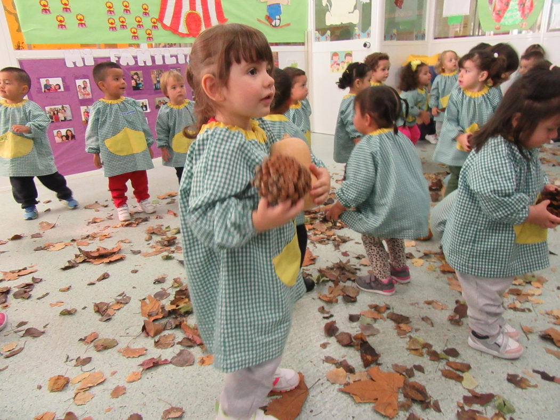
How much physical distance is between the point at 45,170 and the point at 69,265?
167 centimetres

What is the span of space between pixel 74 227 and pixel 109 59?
2.98 metres

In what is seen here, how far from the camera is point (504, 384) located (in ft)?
6.37

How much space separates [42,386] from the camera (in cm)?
210

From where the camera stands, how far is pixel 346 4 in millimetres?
7043

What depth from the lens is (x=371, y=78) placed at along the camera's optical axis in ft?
16.0

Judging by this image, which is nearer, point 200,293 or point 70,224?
point 200,293

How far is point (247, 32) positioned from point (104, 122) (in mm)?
3355

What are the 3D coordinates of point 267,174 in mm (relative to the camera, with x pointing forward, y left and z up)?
(1162, 37, 109)

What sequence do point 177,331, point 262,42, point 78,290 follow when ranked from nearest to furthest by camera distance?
point 262,42, point 177,331, point 78,290

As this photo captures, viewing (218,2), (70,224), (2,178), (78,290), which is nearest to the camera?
(78,290)

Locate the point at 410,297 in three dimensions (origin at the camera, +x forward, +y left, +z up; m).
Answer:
(2.71, -0.92, -0.62)

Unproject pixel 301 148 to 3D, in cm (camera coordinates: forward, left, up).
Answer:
(145, -8, 23)

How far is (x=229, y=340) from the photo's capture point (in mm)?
1400

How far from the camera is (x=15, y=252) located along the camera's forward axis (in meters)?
3.73

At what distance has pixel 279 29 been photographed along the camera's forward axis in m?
7.46

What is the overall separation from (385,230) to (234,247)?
1.57 meters

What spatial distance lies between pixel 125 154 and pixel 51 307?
1.92 metres

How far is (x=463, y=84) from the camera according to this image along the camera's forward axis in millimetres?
3600

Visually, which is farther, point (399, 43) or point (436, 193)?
point (399, 43)

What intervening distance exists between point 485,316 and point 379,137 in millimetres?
1219

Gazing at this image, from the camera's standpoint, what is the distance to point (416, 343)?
2248mm

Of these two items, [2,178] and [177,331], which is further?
[2,178]
